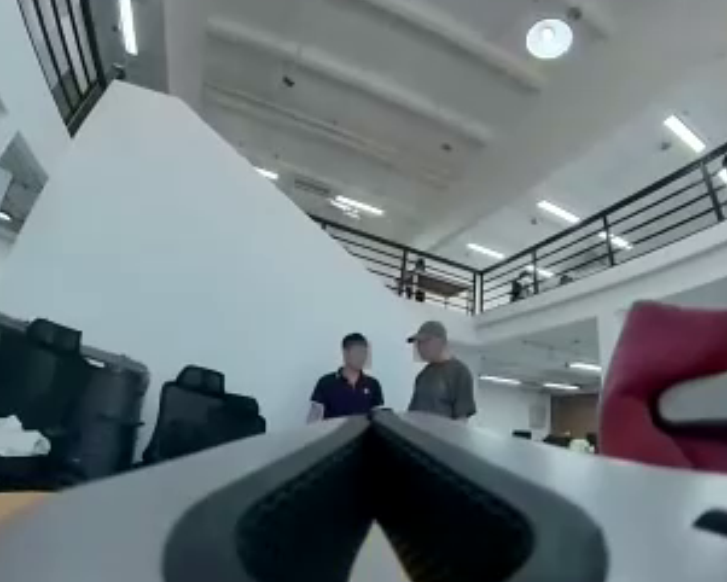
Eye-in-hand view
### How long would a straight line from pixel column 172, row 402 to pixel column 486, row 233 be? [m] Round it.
About 7.2 meters apart.

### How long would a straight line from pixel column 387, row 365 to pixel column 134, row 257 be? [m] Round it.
About 2.5 meters apart.

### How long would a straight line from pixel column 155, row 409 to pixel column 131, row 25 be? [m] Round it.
About 5.2 meters apart.

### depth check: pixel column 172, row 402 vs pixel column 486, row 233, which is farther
Pixel column 486, row 233 is further away.

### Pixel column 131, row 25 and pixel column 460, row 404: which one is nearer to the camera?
That would be pixel column 460, row 404.

